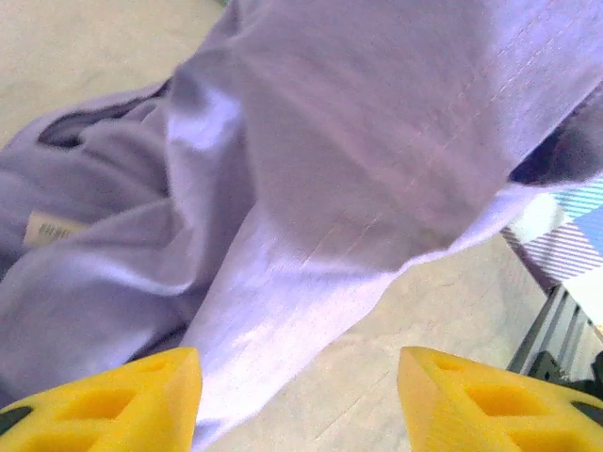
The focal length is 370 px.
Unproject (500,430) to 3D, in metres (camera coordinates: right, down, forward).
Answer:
(0.031, 0.031, 0.056)

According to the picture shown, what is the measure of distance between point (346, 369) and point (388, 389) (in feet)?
0.155

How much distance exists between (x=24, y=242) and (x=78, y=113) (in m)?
0.119

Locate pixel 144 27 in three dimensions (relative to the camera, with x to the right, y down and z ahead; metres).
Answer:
(-0.163, -0.214, 0.393)

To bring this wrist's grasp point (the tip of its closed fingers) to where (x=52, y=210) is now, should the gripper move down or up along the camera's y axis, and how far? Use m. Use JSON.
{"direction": "up", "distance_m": 0.044}

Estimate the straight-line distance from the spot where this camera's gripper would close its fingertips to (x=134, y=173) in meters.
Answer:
0.187

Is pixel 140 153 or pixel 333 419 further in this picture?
pixel 333 419

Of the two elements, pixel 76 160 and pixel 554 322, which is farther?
pixel 554 322

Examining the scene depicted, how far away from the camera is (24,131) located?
234mm

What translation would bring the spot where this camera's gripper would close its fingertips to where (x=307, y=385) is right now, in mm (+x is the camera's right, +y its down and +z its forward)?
(8, 86, 190)

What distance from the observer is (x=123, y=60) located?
1.156ft

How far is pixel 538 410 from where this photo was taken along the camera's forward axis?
64mm

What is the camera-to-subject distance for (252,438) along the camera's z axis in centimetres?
24.2

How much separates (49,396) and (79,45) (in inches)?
14.33

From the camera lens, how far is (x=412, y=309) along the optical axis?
39.4cm

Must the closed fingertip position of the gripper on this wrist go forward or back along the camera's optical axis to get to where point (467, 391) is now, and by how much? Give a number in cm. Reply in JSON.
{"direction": "back", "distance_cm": 2.5}

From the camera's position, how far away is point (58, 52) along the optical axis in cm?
31.7

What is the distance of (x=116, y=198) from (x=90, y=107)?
8.3cm

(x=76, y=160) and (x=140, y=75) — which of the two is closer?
(x=76, y=160)

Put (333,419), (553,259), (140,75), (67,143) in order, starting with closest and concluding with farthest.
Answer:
1. (67,143)
2. (333,419)
3. (140,75)
4. (553,259)

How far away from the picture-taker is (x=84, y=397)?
0.227ft

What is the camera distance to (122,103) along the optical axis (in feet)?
0.918

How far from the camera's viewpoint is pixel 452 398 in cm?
6.6

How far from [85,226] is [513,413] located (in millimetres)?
205

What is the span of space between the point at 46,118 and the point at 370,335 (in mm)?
307

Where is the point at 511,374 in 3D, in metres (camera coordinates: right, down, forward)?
(0.043, 0.029, 0.073)

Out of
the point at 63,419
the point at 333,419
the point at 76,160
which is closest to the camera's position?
the point at 63,419
